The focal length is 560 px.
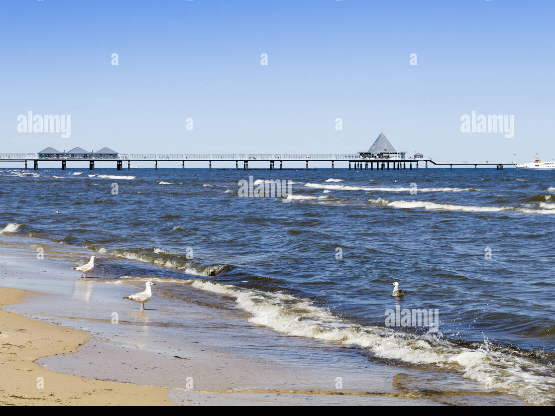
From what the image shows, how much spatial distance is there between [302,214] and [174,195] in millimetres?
23934

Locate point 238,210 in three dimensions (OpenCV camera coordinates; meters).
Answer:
(-2.44, 0.14, 35.05)

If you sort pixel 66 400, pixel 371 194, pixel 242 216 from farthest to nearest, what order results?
pixel 371 194 > pixel 242 216 > pixel 66 400

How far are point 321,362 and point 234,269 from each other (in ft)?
26.5

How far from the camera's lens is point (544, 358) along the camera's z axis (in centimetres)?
813

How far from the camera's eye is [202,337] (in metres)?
8.90

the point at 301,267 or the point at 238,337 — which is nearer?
the point at 238,337

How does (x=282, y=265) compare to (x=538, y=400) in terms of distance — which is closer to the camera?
(x=538, y=400)

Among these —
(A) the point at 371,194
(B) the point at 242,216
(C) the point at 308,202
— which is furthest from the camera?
(A) the point at 371,194

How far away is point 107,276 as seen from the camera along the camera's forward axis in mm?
14539

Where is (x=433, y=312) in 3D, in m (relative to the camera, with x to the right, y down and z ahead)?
(3.02, 2.02, 10.97)

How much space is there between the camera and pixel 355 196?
50492 millimetres

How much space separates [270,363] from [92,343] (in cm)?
250

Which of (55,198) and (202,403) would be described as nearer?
(202,403)

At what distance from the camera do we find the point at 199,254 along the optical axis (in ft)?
61.5

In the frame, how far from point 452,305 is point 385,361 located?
156 inches

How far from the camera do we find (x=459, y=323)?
10.1m

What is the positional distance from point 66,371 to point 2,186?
204 ft

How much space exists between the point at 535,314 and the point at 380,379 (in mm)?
4794

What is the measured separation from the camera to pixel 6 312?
30.0 feet

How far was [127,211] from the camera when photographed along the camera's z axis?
112ft

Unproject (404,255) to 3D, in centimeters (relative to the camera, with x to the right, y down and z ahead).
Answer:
(401, 148, 1786)

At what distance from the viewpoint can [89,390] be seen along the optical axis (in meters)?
5.65
